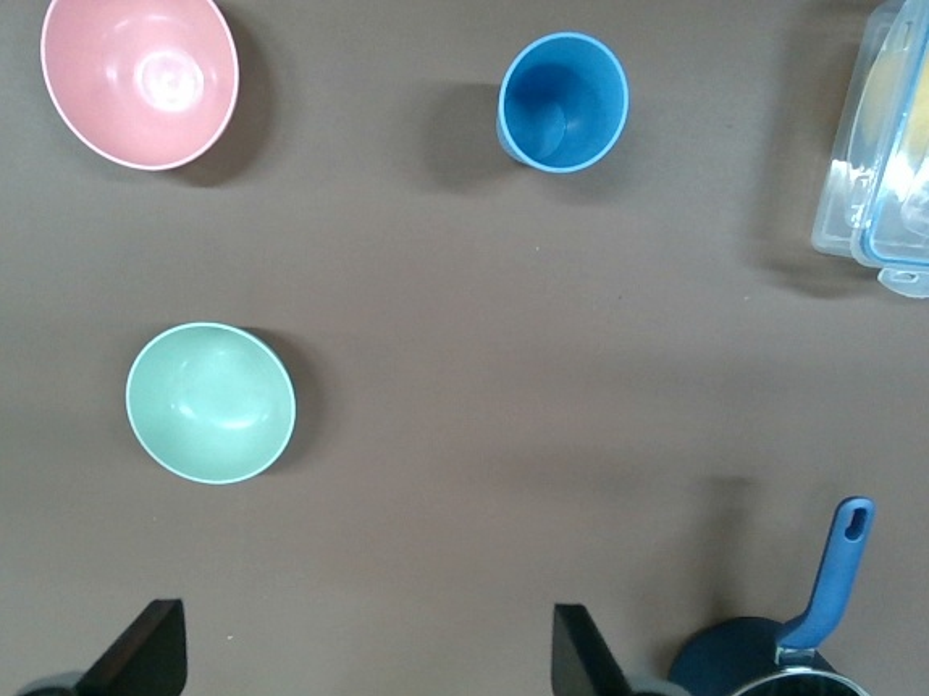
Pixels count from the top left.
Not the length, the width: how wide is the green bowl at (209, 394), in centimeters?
13.5cm
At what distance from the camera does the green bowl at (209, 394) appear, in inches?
21.6in
